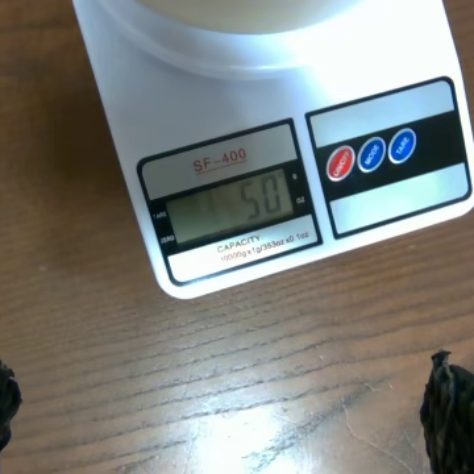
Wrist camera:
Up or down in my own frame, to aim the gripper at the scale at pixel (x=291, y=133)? up
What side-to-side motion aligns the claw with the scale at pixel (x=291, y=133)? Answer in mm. 29 right
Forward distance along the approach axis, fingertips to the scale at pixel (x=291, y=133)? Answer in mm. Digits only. 108
